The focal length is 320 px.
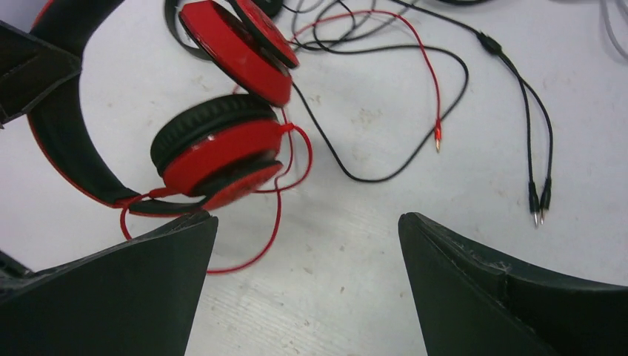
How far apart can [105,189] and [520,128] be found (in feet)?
1.35

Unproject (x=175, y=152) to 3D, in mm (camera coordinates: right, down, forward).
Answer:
(-81, -15, 191)

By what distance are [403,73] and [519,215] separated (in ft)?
0.69

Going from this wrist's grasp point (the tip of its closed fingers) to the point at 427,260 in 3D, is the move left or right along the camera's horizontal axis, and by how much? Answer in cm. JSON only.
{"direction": "right", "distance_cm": 4.4}

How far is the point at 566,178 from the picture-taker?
0.33 meters

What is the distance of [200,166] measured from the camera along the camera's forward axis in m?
0.19

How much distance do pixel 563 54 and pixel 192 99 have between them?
46.5 cm

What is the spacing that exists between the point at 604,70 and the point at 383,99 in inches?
9.63

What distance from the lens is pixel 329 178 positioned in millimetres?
380

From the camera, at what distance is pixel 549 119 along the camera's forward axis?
34.5 centimetres

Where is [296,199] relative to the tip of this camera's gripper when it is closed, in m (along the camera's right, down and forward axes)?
(-0.015, 0.008, 0.230)

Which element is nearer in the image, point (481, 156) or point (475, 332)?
point (475, 332)

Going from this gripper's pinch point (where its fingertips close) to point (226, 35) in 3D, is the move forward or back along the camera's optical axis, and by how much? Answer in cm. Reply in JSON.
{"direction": "forward", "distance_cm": 2.8}

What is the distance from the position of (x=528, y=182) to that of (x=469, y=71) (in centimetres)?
14.6

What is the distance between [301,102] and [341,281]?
0.22 m

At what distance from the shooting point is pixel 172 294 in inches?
4.17

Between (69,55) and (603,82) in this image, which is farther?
(603,82)

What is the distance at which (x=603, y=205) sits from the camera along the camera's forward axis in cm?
32.0

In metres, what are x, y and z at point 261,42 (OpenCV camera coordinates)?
(-0.030, -0.079, 0.187)

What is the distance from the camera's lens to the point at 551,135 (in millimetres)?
342

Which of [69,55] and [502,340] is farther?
[69,55]

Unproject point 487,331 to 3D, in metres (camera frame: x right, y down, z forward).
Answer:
(0.042, 0.037, 0.076)

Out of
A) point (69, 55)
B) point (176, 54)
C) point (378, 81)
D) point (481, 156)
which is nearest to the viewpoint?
point (69, 55)

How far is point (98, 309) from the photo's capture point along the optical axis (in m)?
0.07

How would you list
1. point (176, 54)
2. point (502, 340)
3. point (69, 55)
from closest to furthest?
point (502, 340)
point (69, 55)
point (176, 54)

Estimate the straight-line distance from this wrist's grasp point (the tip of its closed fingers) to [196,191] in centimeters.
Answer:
8.6

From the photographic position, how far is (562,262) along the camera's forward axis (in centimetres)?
31.3
